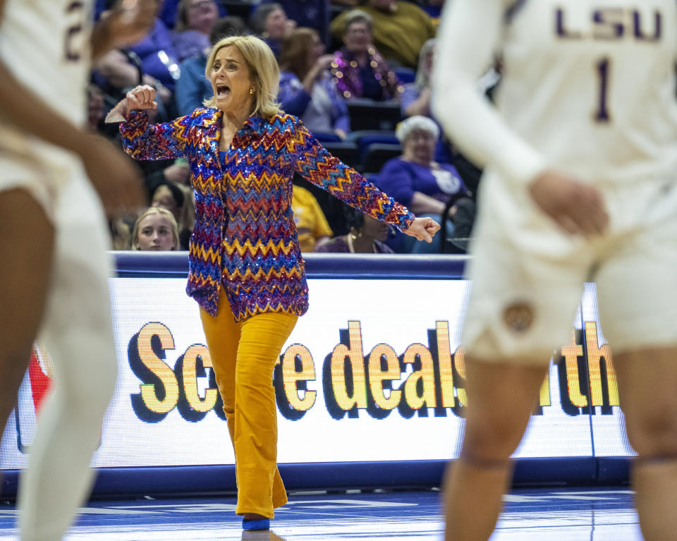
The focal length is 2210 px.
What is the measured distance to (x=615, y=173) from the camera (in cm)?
446

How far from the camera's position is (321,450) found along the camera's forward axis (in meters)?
11.1

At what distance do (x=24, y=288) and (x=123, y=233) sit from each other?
942cm

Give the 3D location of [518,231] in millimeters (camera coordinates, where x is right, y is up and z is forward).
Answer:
(365, 79, 4469)

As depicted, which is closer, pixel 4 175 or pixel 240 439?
pixel 4 175

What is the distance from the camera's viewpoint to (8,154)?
4.12 m

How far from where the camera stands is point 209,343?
9.52 metres

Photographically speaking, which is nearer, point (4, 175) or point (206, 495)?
point (4, 175)

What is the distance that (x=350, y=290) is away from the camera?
11.5 metres

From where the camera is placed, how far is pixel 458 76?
4.53 m

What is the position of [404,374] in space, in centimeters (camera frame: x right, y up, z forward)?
(34, -54, 1152)

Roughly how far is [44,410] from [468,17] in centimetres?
120

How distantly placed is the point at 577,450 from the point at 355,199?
3003 mm

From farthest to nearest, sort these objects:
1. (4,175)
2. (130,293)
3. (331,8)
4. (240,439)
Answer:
1. (331,8)
2. (130,293)
3. (240,439)
4. (4,175)

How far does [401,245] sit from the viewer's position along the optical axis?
15391 millimetres

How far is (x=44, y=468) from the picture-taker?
4.35m

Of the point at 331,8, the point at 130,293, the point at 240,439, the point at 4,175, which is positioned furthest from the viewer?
the point at 331,8

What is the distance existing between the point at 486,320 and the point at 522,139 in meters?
0.38

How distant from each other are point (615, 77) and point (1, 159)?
1.24 meters

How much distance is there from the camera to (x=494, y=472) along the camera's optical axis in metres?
4.66

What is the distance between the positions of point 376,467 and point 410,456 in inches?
8.3

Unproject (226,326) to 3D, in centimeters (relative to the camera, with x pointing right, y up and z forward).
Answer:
(-48, -24, 942)
